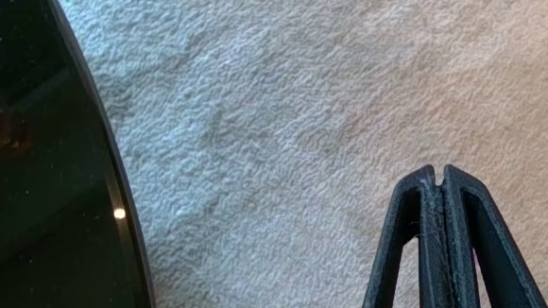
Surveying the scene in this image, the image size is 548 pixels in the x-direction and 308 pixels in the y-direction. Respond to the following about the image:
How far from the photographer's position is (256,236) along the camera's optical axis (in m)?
0.67

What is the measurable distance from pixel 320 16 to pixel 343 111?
4.38 inches

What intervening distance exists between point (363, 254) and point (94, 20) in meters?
0.40

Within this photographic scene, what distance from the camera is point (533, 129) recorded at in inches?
25.15

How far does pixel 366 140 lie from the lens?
668mm

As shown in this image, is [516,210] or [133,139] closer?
[516,210]

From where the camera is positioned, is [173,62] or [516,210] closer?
[516,210]

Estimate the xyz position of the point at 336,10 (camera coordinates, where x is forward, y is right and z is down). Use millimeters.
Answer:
(702, 72, -157)

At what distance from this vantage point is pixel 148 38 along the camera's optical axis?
73.1cm

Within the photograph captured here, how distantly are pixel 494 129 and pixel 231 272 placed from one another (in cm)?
32.3

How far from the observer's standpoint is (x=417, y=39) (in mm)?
680

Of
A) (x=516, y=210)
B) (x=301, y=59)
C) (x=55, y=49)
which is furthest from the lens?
(x=301, y=59)

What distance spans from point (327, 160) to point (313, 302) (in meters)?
0.15

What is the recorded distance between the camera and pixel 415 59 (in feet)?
2.22

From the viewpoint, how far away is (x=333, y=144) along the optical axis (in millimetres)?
673

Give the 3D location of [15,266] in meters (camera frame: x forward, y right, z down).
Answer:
(0.230, -0.089, 0.040)

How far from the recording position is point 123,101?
72.2 cm

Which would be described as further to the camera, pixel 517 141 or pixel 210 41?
pixel 210 41

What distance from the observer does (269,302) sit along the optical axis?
651 mm

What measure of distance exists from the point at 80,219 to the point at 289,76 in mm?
488

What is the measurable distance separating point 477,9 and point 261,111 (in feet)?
0.87

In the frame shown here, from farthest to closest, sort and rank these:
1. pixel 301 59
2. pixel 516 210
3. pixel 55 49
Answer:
pixel 301 59 > pixel 516 210 > pixel 55 49

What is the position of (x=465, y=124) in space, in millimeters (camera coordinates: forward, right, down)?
(653, 207, -33)
